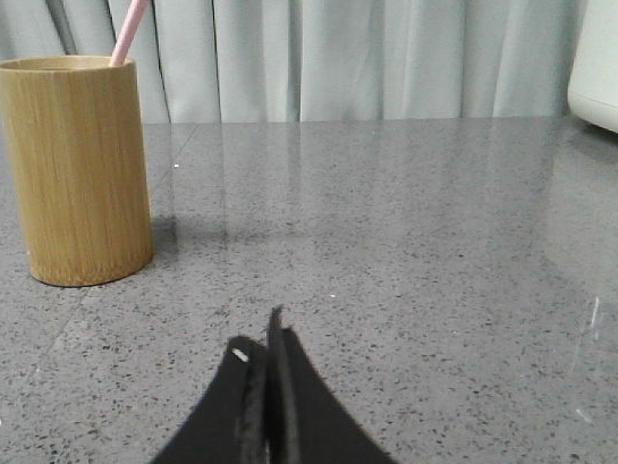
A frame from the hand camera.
**Question:** L/R offset to the holder @ (76, 169) from the tips?
**Answer:** The TCP must translate sideways to align with the holder @ (76, 169), by 10.5cm to the left.

**Question:** Depth reading at the holder @ (76, 169)?
**Answer:** In camera coordinates, the holder @ (76, 169) has a depth of 31.8cm.

